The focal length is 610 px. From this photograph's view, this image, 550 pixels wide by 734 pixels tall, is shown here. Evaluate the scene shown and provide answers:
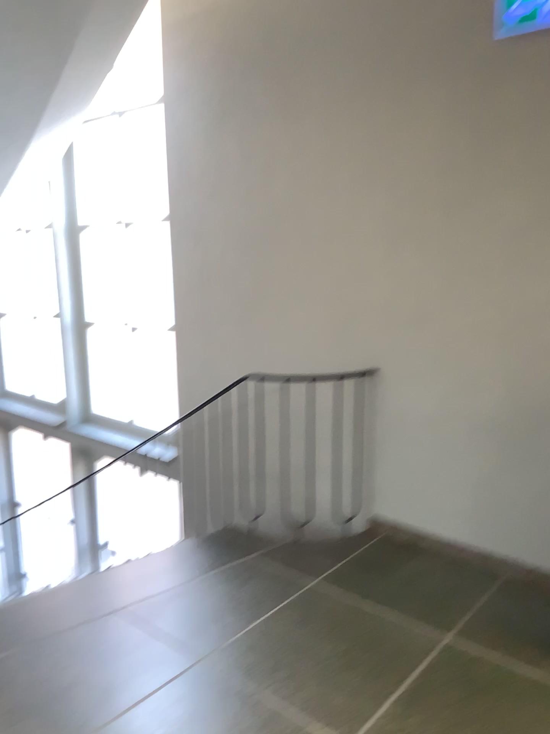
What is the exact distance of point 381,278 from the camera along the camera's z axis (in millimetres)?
3246

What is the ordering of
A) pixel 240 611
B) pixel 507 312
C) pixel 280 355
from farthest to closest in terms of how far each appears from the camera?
pixel 280 355 → pixel 507 312 → pixel 240 611

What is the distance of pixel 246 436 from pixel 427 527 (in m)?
1.36

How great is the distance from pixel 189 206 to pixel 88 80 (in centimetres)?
98

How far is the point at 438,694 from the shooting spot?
2.13m

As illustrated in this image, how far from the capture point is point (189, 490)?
447 centimetres

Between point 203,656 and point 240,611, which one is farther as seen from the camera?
point 240,611

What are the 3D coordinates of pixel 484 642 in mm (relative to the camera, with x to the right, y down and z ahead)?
(820, 1093, 2410)

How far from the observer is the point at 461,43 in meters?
2.79

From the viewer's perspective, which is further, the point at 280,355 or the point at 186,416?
the point at 186,416

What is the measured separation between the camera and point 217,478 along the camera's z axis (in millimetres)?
4312

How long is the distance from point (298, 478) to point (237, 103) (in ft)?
7.69

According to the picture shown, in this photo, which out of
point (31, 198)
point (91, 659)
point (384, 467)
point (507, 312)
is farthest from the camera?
point (31, 198)

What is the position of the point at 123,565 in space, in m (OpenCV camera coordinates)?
(-0.77, 1.00, 3.06)

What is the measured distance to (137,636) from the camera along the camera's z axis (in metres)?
2.49

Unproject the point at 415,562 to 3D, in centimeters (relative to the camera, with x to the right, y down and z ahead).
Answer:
(69, 98, 305)

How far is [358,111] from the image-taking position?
3.19 meters

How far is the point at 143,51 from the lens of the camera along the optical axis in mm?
4234

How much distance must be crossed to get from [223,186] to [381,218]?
3.93 ft

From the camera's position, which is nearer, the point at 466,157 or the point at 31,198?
the point at 466,157

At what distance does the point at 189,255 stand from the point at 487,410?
7.49 feet

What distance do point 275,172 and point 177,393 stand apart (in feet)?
5.88

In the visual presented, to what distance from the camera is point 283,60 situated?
3.46 meters
